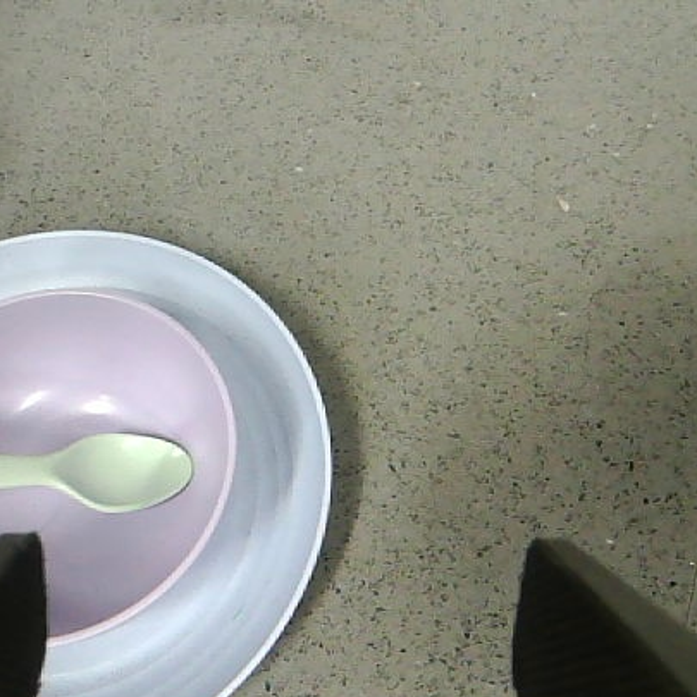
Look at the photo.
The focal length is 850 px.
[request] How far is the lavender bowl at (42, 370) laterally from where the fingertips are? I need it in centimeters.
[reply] Left: 10.1 centimeters
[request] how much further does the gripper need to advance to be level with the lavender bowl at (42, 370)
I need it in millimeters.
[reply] 235 millimeters
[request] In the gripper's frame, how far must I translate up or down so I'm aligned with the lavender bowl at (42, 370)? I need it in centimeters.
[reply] Down: 5.1 centimeters
